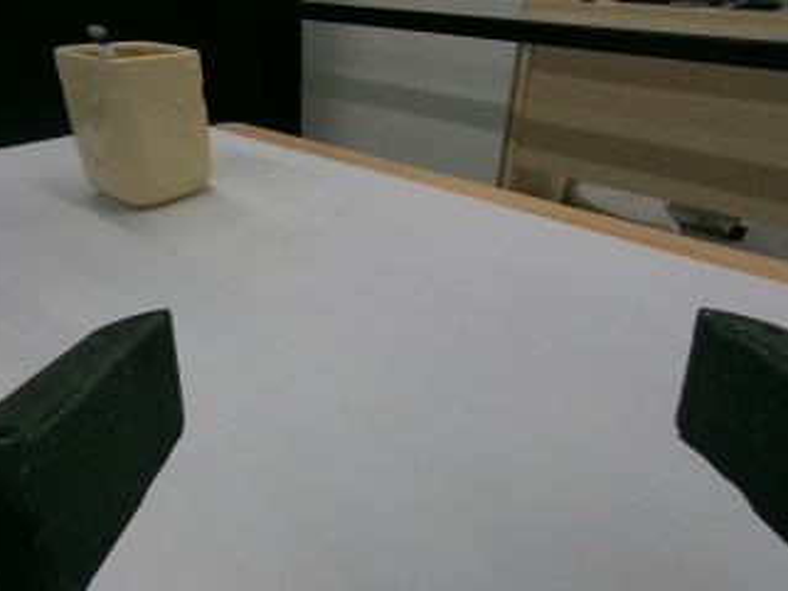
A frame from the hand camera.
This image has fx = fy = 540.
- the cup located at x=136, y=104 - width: 0.10 m
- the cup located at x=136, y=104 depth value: 0.38 m
